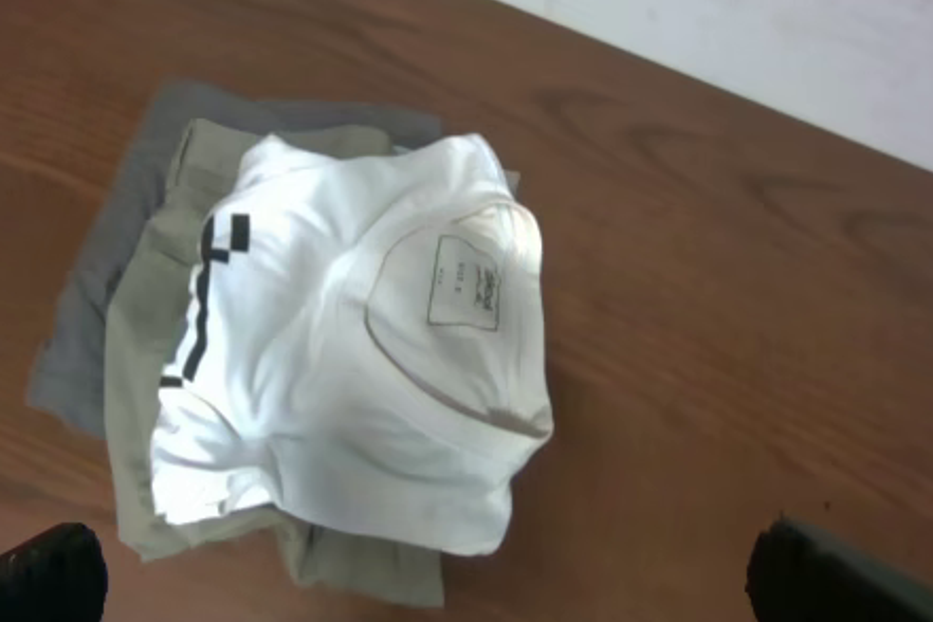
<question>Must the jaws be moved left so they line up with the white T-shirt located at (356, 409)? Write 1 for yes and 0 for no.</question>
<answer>1</answer>
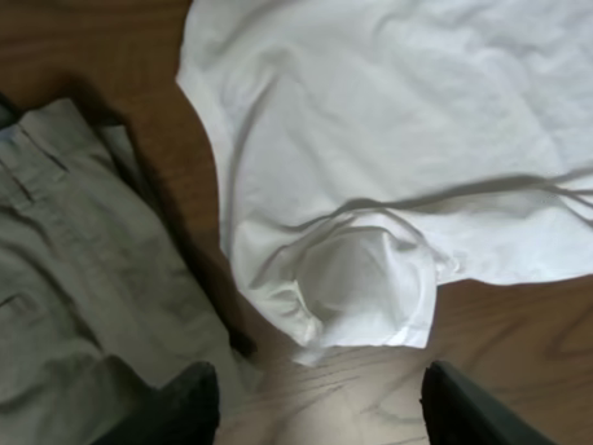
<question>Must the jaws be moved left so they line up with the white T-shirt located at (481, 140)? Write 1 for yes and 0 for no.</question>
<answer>0</answer>
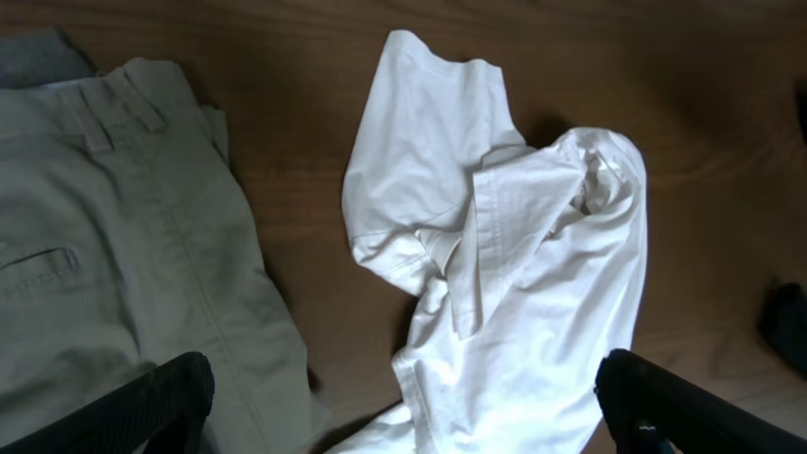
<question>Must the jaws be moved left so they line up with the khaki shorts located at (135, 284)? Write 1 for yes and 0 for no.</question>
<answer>1</answer>
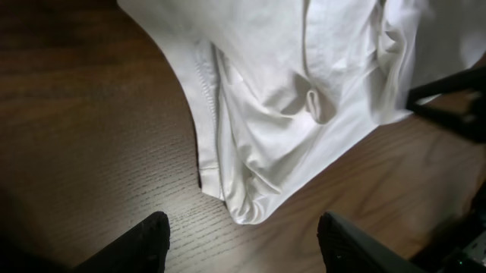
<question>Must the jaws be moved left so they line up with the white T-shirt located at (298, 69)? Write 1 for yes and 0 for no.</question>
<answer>0</answer>
